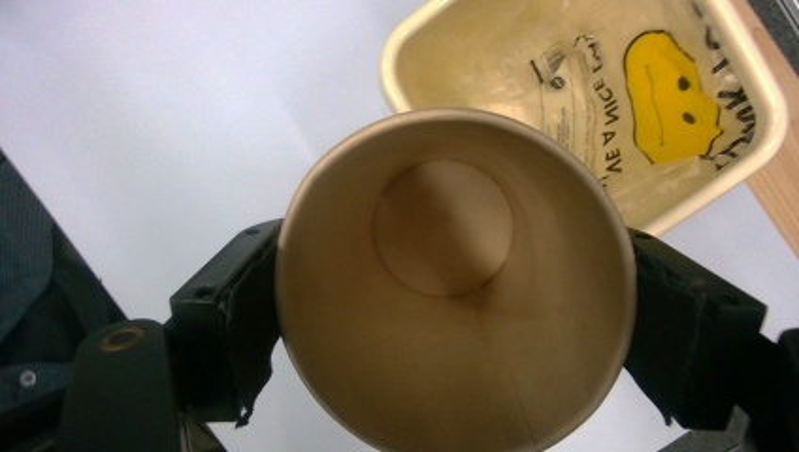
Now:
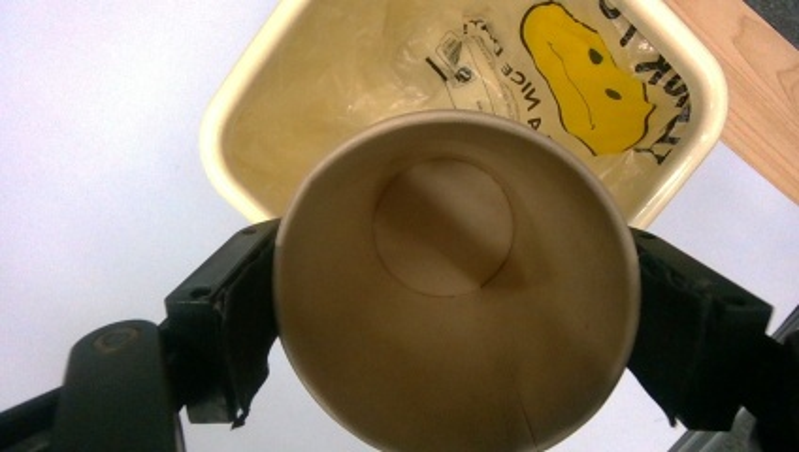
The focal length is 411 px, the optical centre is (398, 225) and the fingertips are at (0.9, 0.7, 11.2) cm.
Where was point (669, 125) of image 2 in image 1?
[733, 143]
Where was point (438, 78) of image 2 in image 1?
[535, 79]
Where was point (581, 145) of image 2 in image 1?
[643, 159]
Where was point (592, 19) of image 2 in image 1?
[694, 48]
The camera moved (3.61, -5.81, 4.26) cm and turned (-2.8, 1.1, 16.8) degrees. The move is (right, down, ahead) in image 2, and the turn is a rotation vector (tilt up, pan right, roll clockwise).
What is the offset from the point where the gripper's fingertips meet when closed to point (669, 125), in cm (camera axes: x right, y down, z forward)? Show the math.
In image 1: (733, 143)
Lens distortion: small
With the camera's turn undone = (733, 143) rotated by (2.8, -1.1, -16.8) degrees = (685, 31)
Parallax in y = 31 - 125 = -94 px
Pixels from centre = 31 - 225 = -194 px
Depth = (focal length · move down - pixels from centre · move ahead) / parallax = (411 · (-5.81) - (-194) · 4.26) / (-94) = (-2387.91 - (-826.44)) / (-94) = -1561.47 / (-94) = 16.6 cm
Right of the camera ≈ 11.1 cm
Down from the camera ≈ -4.1 cm
From the fingertips = (right, down, depth) - fingertips = (11.1, -4.1, 16.6) - (0.9, 0.7, 11.2) = (10.2, -4.8, 5.4) cm
Between the fingers? no
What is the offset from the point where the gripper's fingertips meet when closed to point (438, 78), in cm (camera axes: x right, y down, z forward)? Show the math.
In image 1: (535, 79)
Lens distortion: small
With the camera's turn undone = (535, 79) rotated by (2.8, -1.1, -16.8) degrees = (478, 24)
Parallax in y = 24 - 78 = -54 px
Pixels from centre = 24 - 225 = -201 px
Depth = (focal length · move down - pixels from centre · move ahead) / parallax = (411 · (-5.81) - (-201) · 4.26) / (-54) = (-2387.91 - (-856.26)) / (-54) = -1531.65 / (-54) = 28.4 cm
Right of the camera = (x - centre x) · depth / focal length = (438 - 398) · 28.4 / 411 = 2.8 cm
Down from the camera = (y - centre y) · depth / focal length = (78 - 225) · 28.4 / 411 = -10.2 cm
From the fingertips = (right, down, depth) - fingertips = (2.8, -10.2, 28.4) - (0.9, 0.7, 11.2) = (1.9, -10.9, 17.2) cm
Between the fingers? no
